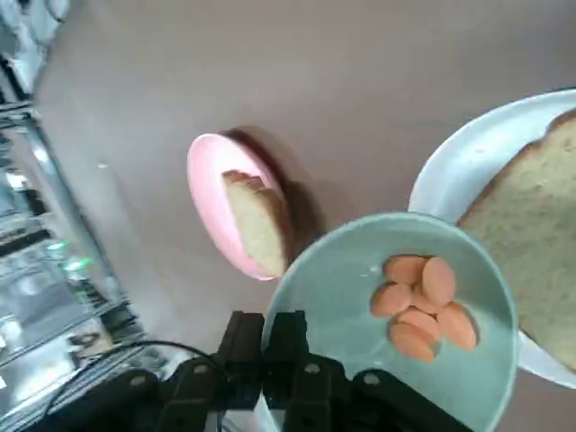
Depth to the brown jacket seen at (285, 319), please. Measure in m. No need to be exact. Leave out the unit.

Brown jacket not found

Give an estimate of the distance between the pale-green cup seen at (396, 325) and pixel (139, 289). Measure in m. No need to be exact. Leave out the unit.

1.34

